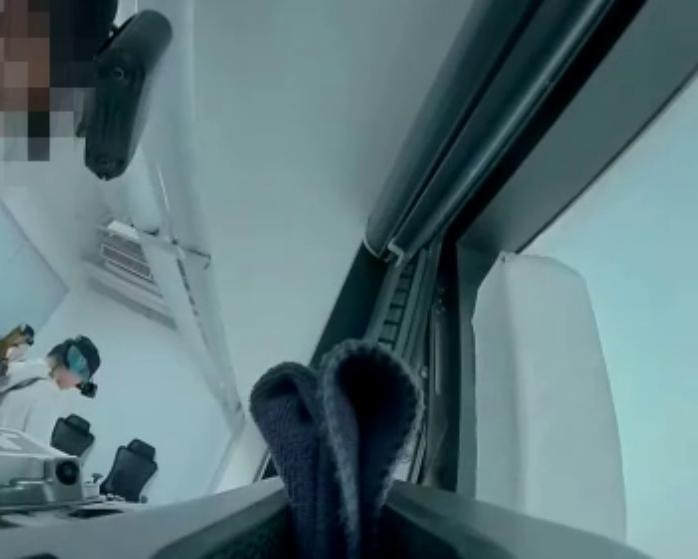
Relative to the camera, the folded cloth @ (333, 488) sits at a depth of seven centimetres.
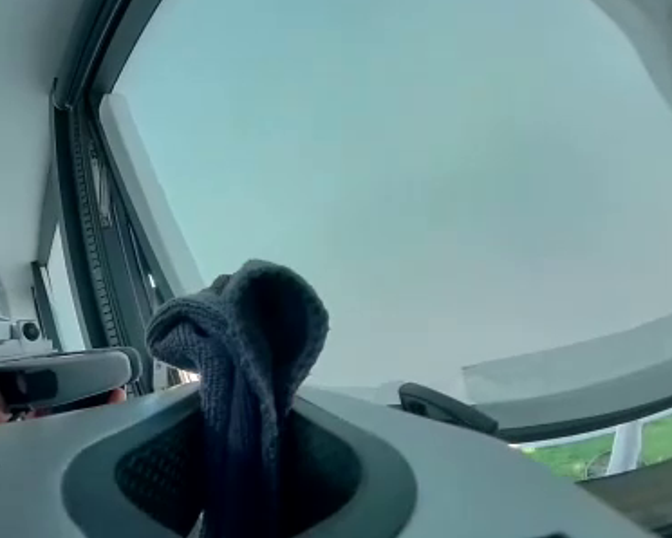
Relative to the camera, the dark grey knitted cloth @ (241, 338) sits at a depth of seven centimetres.
